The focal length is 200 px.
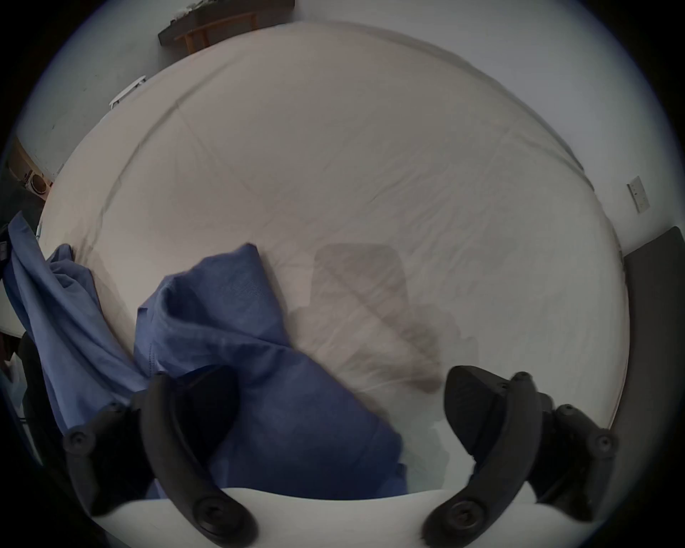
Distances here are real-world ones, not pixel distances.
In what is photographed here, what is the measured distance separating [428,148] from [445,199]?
0.06 m

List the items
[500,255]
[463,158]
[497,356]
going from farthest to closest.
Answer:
[463,158], [500,255], [497,356]

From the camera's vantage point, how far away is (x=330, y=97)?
0.16 meters

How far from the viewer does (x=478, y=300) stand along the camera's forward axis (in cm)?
11.8

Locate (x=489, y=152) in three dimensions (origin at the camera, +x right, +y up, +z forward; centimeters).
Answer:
(17.4, 14.5, 16.9)

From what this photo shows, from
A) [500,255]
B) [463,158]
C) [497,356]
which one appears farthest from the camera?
[463,158]

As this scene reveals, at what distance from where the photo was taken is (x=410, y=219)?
13.0 centimetres

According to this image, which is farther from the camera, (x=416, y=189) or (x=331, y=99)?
(x=331, y=99)

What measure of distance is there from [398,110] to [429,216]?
0.457ft

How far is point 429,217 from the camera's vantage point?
131 millimetres

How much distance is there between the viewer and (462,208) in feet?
0.45

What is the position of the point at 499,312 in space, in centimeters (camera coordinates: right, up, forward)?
(11.5, -2.8, 11.8)

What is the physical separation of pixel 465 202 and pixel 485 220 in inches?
0.94

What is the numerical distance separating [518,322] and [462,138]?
0.642 ft

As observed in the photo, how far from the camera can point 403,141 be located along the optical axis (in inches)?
5.89

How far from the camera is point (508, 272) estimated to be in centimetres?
12.7

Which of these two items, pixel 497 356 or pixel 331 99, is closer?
pixel 497 356

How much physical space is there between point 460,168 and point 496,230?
66 millimetres

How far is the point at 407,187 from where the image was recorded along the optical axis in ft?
0.45

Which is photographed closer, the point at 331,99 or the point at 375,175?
the point at 375,175

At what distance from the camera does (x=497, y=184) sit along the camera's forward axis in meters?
0.15

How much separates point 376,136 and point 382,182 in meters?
0.05

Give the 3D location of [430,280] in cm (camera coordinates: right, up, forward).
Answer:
(5.6, -0.4, 12.1)
